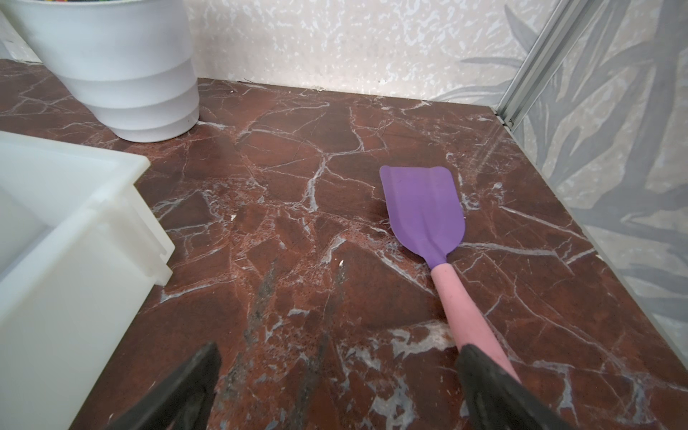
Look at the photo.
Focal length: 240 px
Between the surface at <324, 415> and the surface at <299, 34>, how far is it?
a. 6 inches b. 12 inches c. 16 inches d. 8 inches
c
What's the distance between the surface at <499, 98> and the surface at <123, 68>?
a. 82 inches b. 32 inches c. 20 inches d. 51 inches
c
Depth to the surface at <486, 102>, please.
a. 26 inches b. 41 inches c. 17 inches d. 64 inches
c
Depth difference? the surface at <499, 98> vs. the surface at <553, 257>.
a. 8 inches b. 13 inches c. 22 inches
a
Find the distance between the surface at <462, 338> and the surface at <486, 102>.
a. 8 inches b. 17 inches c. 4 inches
b
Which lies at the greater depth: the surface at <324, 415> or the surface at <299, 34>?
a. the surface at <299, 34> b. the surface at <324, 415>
a
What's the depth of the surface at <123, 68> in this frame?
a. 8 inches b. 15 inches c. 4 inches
a
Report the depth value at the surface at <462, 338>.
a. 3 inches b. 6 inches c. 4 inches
b
